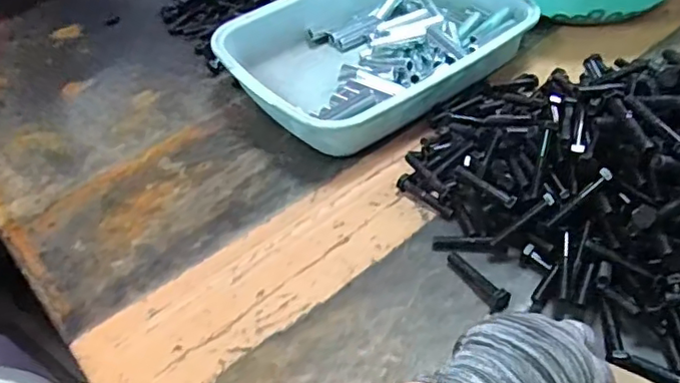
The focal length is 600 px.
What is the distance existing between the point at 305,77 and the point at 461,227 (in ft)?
0.96

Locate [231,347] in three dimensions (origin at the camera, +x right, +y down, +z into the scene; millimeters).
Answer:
(-79, 115, 453)

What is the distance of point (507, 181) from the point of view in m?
0.48

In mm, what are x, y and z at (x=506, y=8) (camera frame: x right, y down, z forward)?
(193, -212, 686)

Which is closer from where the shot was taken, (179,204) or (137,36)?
(179,204)

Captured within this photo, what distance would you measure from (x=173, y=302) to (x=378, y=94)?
0.850ft

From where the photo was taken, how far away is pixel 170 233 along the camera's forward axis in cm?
54.4

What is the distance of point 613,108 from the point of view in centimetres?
43.0

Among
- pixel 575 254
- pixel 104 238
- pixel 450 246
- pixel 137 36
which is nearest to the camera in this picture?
pixel 575 254

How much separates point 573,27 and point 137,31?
57.5 centimetres

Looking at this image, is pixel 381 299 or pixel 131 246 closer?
pixel 381 299

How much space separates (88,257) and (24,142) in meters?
0.21

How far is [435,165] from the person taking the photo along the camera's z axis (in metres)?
0.54

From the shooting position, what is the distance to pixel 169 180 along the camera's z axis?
1.963 ft

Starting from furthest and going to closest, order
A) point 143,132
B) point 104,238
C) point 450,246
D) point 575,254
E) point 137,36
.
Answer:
point 137,36
point 143,132
point 104,238
point 450,246
point 575,254

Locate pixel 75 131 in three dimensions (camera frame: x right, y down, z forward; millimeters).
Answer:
(-286, -65, 677)

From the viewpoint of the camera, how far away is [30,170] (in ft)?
2.07

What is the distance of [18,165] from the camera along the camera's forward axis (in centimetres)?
64.0

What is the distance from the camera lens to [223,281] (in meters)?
0.50

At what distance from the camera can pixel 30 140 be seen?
0.67 m

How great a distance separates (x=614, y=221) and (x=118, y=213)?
430mm

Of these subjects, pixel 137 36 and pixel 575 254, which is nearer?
pixel 575 254

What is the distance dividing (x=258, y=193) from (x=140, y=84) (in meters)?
0.26
